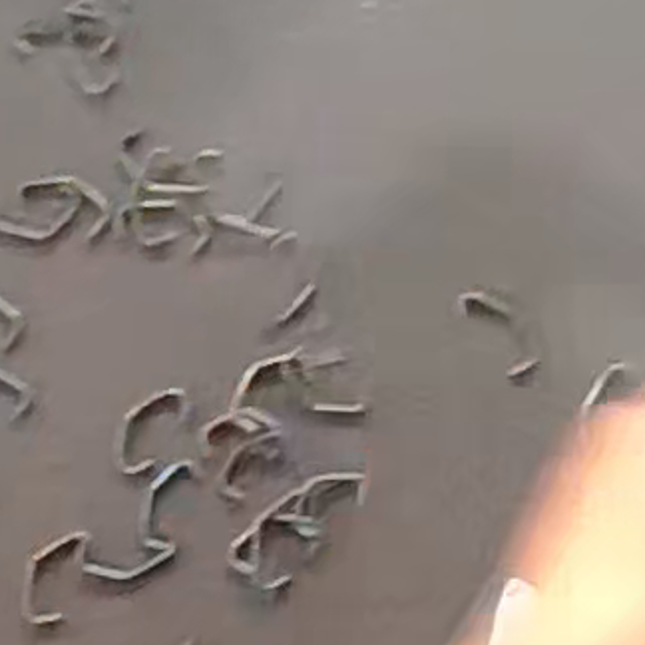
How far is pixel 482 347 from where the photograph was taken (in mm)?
519

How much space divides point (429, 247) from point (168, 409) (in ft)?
0.395

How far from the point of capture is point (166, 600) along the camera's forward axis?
0.498m

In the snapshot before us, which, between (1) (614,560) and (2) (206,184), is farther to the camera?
(2) (206,184)

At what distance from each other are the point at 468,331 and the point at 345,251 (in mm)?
59

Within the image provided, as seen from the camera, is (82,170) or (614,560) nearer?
(614,560)

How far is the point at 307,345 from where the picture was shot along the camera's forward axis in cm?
51.3

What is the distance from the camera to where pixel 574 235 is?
532 mm

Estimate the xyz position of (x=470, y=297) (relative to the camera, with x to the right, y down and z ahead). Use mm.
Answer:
(60, -10, 519)

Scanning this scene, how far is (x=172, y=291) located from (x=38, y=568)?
0.114 meters

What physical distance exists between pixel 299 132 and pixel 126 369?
115 millimetres

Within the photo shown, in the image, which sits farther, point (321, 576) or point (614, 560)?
point (321, 576)

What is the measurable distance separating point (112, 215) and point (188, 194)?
30 mm

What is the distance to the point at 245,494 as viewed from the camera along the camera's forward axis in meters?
0.504

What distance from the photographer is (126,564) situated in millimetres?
497

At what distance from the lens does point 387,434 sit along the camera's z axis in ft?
1.672

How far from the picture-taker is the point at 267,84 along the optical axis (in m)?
0.521

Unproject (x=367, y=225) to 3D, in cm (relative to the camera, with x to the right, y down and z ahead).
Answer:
(1.8, -3.9, 52.0)

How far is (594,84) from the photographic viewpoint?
0.536 m

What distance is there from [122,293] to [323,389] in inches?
3.39

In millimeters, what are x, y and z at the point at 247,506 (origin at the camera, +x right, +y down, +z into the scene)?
(-28, 70, 503)
